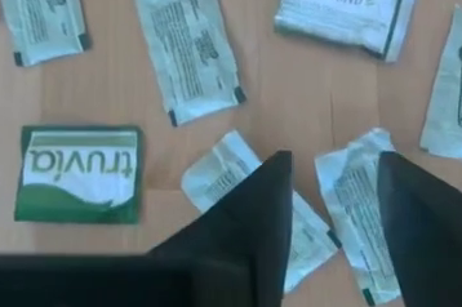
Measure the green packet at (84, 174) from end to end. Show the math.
Physical size: about 5.0 cm
Edge pixels: (21, 174), (141, 174)
Size in the image = 141 - 21 = 120 px
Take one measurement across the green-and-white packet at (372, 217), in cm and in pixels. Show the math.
Physical size: about 6.0 cm
Edge pixels: (348, 144), (399, 295)
Size in the image = sqrt((399 - 348)^2 + (295 - 144)^2) = 159 px
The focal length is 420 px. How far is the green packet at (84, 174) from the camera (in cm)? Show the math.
Depth = focal length * physical size / size in the image = 420 * 5.0 / 120 = 17.5 cm
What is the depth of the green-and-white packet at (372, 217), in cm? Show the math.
Depth = focal length * physical size / size in the image = 420 * 6.0 / 159 = 15.8 cm
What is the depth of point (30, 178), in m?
0.171
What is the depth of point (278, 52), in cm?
17.1
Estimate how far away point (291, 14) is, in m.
0.170
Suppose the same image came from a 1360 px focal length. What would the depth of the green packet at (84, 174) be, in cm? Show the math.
Depth = focal length * physical size / size in the image = 1360 * 5.0 / 120 = 56.7 cm
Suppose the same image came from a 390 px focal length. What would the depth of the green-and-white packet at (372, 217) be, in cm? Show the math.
Depth = focal length * physical size / size in the image = 390 * 6.0 / 159 = 14.7 cm
